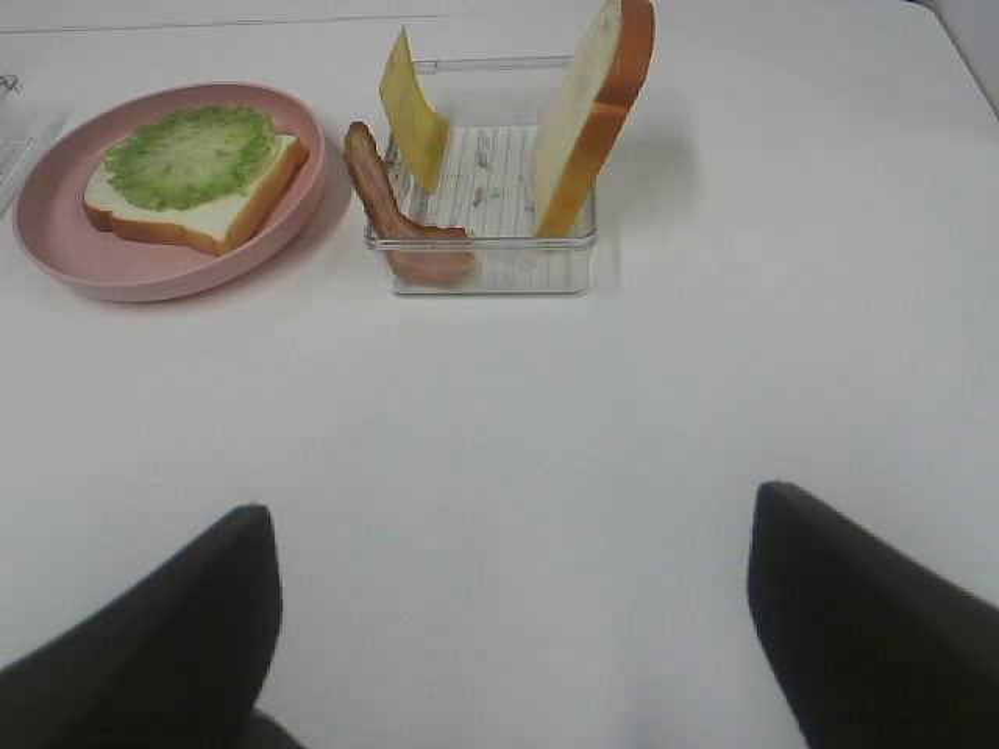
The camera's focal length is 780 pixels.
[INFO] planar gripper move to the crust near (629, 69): 0.07 m to the right, 0.06 m up
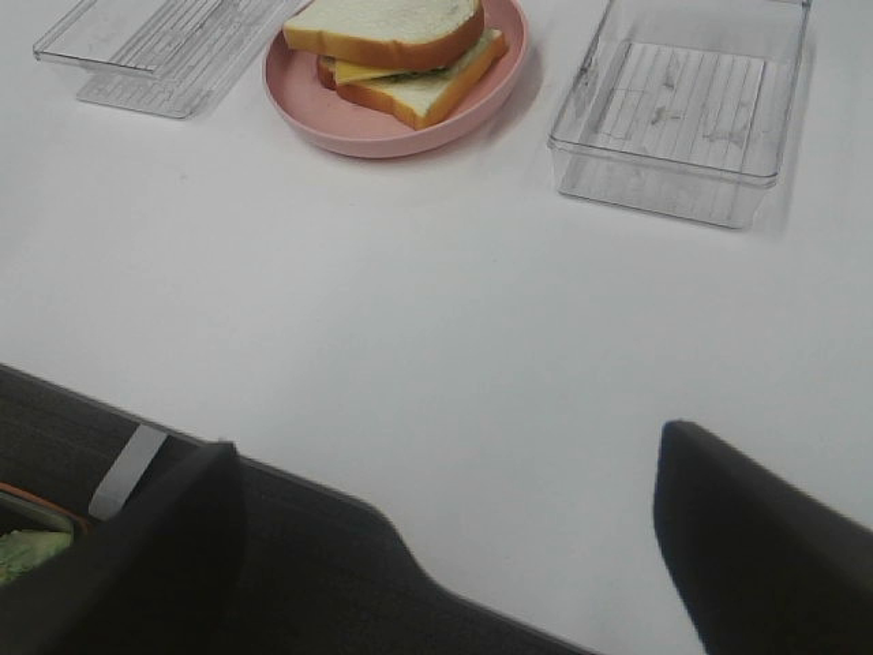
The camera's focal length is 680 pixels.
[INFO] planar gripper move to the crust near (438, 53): 0.01 m to the right, 0.06 m up
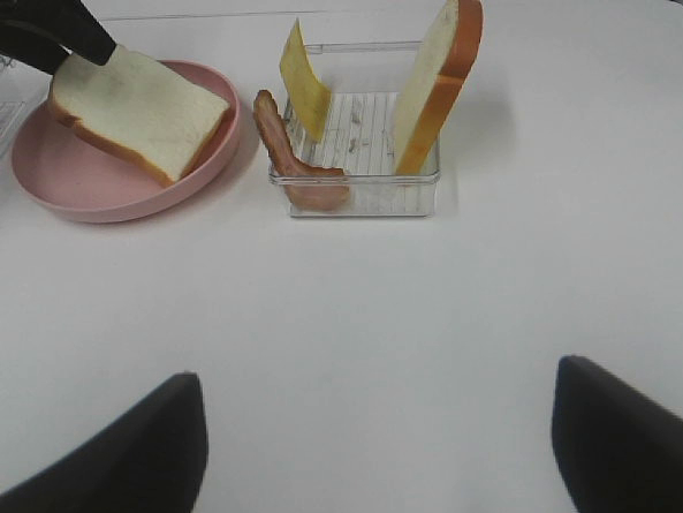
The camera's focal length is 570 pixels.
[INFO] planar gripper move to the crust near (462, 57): 0.07 m to the right, 0.06 m up
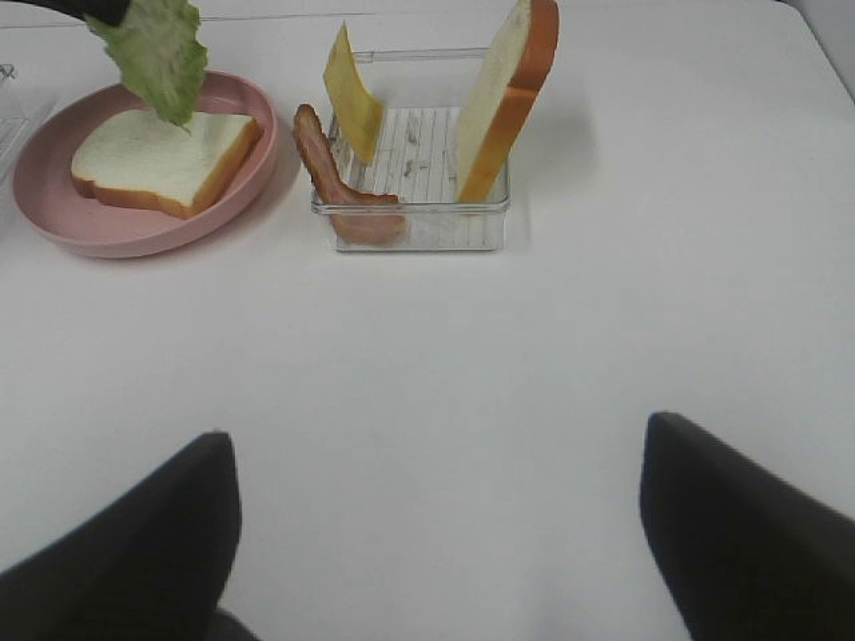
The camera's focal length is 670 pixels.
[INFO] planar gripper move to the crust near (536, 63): 0.07 m to the right, 0.06 m up
